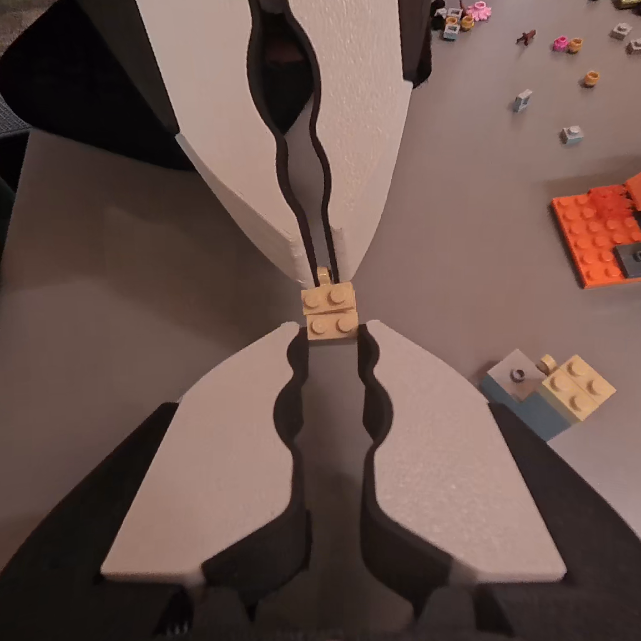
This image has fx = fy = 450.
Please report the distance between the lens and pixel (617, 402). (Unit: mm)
Close to 167 mm.
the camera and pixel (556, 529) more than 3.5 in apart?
no
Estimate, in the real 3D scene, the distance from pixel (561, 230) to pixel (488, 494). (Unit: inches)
Just about 6.8 in.
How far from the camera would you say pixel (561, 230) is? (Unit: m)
About 0.205 m from the camera.
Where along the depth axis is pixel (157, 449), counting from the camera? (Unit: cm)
8.2 cm or so.
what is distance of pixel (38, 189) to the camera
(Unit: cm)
Around 25.1 cm.
